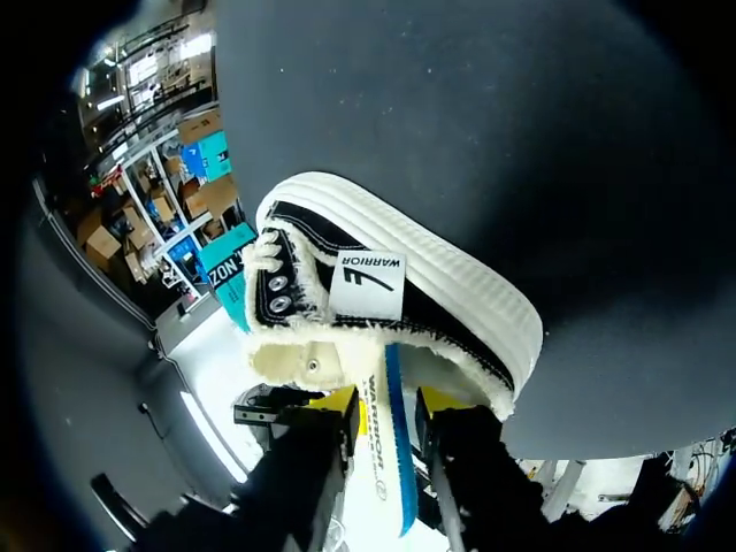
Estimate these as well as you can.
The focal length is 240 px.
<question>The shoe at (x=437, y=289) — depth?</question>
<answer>115 mm.</answer>
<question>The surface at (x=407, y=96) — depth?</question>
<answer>84 mm.</answer>
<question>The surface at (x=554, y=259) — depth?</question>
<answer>85 mm.</answer>
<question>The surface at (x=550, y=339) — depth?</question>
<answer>108 mm.</answer>
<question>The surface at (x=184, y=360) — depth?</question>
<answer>2522 mm.</answer>
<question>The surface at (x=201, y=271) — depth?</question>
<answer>2574 mm.</answer>
